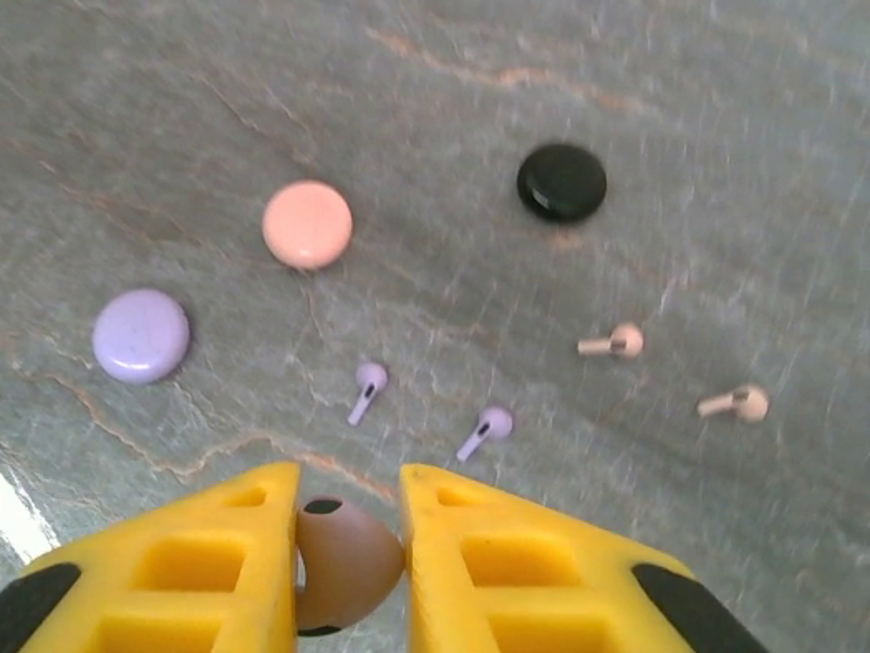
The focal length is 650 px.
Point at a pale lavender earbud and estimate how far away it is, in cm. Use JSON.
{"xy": [496, 420], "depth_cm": 31.8}
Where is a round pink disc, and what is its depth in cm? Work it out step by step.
Position in the image: (307, 222)
Endpoints: (276, 193), (338, 256)
Size in pixels = √((338 - 276)² + (256 - 193)²) = 88 px
Physical size ≈ 4.9 cm
Depth = focal length × physical size / size in pixels = 650 × 4.9 / 88 = 36.2 cm
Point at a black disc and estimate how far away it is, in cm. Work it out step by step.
Position in the image: (562, 181)
Endpoints: (517, 183), (605, 183)
Size in pixels = 605 - 517 = 88 px
Physical size ≈ 4.8 cm
Depth = focal length × physical size / size in pixels = 650 × 4.8 / 88 = 35.5 cm
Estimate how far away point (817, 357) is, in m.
0.336
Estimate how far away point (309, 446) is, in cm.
32.7
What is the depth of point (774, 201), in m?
0.370
